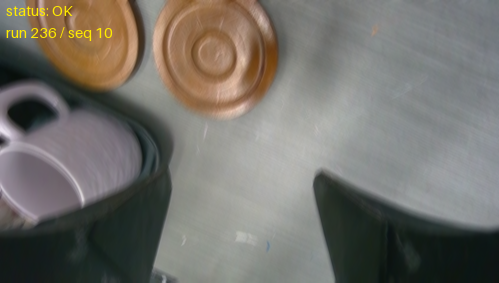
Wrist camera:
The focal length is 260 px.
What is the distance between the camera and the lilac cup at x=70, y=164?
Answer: 20.8 cm.
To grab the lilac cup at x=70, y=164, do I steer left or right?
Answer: Left.
